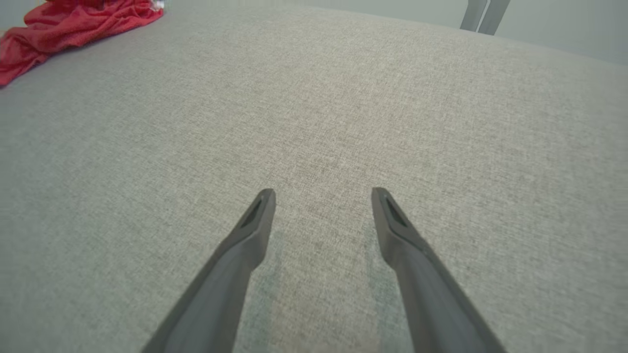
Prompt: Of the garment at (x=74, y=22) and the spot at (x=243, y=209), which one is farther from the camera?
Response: The garment at (x=74, y=22).

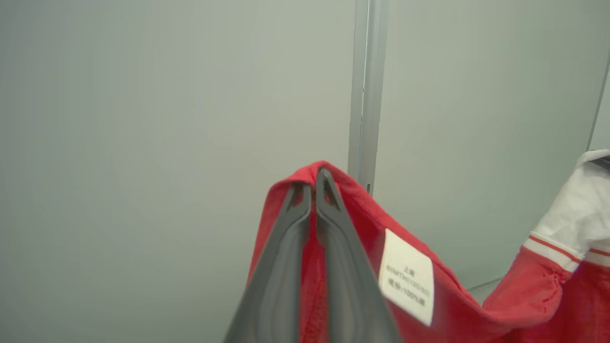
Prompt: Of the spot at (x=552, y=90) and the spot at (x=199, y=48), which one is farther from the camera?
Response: The spot at (x=552, y=90).

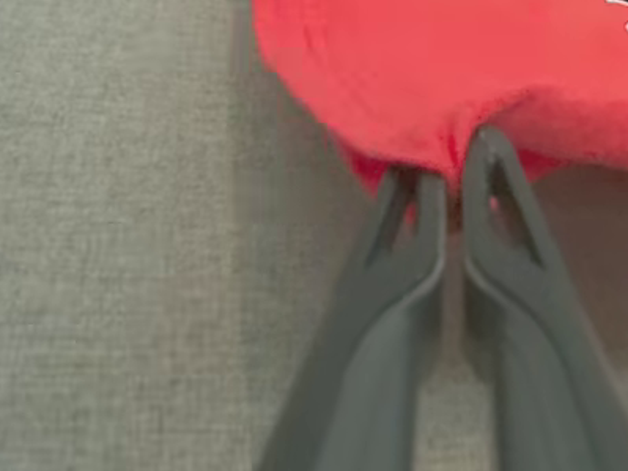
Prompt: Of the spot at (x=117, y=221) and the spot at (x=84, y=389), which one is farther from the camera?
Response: The spot at (x=117, y=221).

